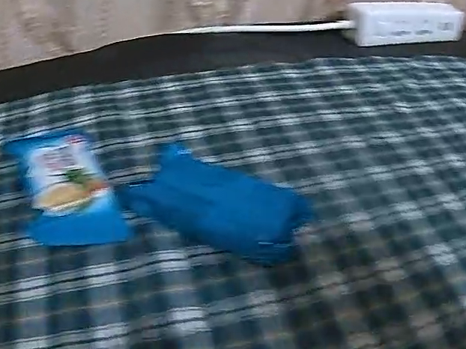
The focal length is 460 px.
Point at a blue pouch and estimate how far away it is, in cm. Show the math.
Position in the image: (222, 207)
Endpoints: (153, 179), (293, 235)
Span in the image = sqrt((293 - 153)^2 + (235 - 179)^2) = 151 px
Physical span: about 8.3 cm
Distance = focal length * physical span / span in the image = 460 * 8.3 / 151 = 25.3 cm
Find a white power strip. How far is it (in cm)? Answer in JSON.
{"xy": [380, 25], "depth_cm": 44.5}
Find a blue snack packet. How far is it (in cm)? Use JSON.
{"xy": [72, 194], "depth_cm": 25.7}
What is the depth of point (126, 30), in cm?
44.1
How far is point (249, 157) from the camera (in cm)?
30.9
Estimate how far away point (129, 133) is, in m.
0.34
